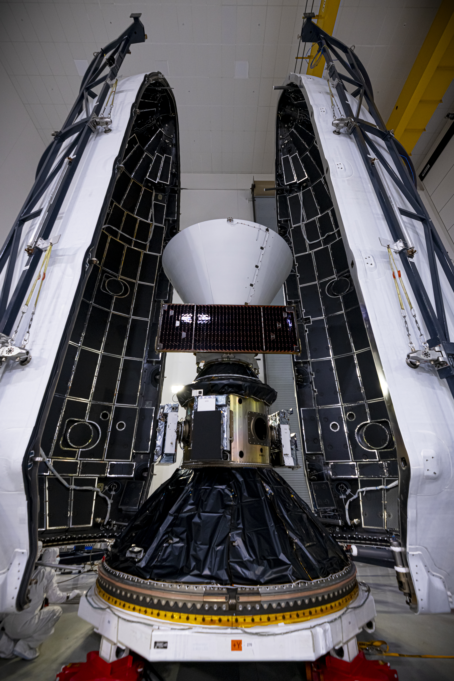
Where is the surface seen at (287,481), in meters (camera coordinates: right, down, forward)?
(1.26, 2.92, 6.95)

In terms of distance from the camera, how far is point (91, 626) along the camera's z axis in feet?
10.3

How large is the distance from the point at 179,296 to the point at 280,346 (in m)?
2.47

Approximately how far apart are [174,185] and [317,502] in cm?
596

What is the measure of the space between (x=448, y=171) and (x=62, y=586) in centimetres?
1007

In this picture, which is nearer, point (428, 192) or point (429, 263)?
point (429, 263)

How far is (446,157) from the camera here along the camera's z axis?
7516 millimetres

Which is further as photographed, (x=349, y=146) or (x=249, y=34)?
(x=249, y=34)

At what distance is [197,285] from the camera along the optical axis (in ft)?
14.7

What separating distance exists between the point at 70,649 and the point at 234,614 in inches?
64.8

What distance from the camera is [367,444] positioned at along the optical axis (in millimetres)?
4465

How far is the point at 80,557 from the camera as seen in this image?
3.83 m

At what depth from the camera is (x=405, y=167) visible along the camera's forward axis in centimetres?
420

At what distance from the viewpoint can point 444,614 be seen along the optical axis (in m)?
3.43

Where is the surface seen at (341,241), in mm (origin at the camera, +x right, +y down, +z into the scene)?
(1903, -1656, 5602)

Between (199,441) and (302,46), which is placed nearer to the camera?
(199,441)

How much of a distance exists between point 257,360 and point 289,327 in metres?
1.04

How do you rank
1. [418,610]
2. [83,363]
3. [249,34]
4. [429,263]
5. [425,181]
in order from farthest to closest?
[425,181] → [249,34] → [83,363] → [429,263] → [418,610]

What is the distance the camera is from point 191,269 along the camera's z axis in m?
4.52

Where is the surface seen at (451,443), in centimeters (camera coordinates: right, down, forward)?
(165, 75, 246)

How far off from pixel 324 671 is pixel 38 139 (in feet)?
34.2

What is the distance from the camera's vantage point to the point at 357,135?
400 centimetres

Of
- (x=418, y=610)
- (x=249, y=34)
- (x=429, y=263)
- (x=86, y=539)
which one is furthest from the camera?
(x=249, y=34)
